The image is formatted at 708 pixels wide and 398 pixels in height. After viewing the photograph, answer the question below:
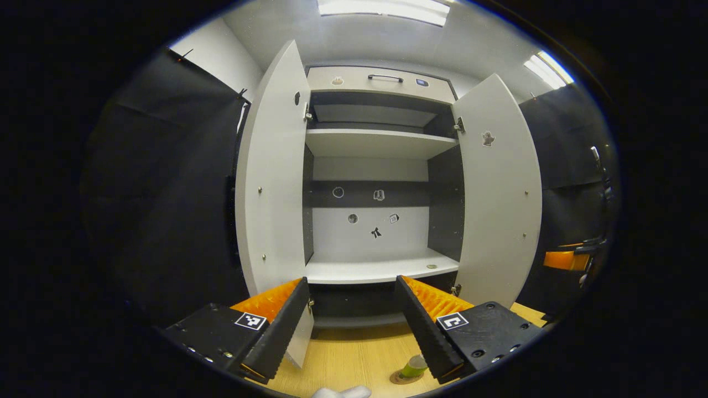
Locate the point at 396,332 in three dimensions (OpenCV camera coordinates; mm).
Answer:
(162, 552, 469)

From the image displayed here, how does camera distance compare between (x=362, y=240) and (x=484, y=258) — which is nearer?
(x=484, y=258)

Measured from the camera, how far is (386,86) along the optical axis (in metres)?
0.414

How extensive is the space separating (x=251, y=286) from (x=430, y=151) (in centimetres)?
65.7

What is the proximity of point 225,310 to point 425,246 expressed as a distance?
29.76 inches

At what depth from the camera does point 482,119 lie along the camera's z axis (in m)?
0.315

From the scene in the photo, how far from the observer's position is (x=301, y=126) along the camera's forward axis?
371 mm

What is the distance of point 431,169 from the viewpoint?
659 millimetres

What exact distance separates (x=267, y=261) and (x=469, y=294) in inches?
20.06

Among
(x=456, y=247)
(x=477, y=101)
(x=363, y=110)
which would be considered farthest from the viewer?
(x=363, y=110)

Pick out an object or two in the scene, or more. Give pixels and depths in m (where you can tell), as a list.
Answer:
- white cabinet (381, 166): 0.684 m
- light wooden counter (354, 354)
- round coaster (399, 378)

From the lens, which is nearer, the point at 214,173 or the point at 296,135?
the point at 296,135

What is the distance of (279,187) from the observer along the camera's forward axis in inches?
10.31

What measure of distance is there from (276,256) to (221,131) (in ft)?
2.962

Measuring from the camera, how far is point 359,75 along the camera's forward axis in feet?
1.347

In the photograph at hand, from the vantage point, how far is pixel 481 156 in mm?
352

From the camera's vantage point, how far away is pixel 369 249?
0.673 meters

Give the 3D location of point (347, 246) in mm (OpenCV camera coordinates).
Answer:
(-23, 200, 666)
